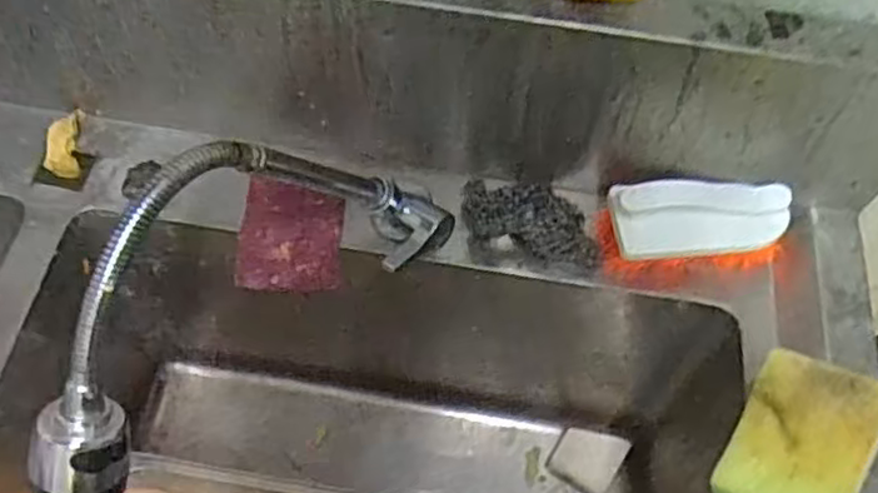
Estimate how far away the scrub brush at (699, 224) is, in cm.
60.9
